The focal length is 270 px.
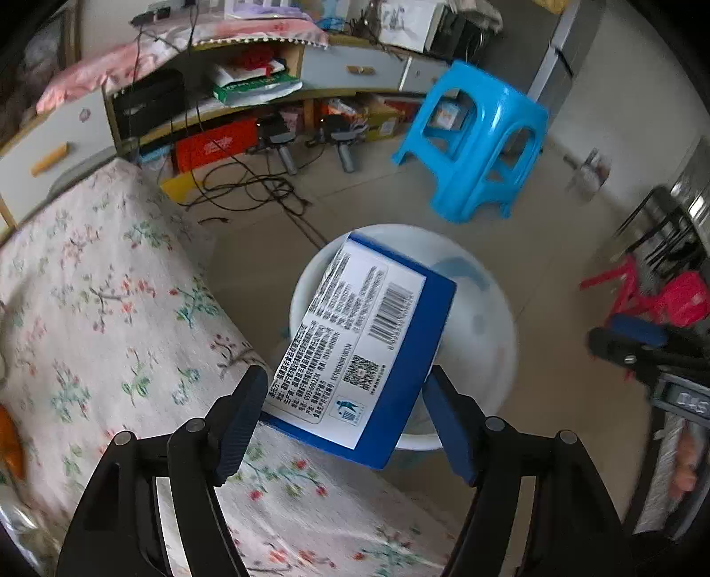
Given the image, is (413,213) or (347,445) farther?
(413,213)

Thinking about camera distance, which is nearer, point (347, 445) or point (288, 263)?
point (347, 445)

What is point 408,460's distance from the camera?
0.33 meters

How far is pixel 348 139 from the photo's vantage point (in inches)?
30.51

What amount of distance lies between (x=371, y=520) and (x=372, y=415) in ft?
0.26

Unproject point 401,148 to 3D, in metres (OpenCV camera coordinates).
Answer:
(0.197, -0.539, 0.863)

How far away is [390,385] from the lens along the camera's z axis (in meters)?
0.10

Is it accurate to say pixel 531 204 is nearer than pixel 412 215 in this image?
No

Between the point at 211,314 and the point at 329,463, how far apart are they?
0.386 feet

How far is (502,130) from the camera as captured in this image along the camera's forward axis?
0.54 meters

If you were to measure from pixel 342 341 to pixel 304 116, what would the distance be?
3.187 ft

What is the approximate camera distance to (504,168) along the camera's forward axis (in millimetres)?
841

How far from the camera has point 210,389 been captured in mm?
135

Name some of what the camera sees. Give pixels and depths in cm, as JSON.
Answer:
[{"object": "glossy printed cardboard box", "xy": [364, 351], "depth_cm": 10.2}]

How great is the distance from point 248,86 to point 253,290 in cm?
58.1

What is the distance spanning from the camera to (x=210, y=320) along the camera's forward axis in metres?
0.16

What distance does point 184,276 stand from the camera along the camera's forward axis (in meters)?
0.17

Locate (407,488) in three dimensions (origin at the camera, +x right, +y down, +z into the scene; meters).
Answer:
(0.101, 0.319, 0.367)
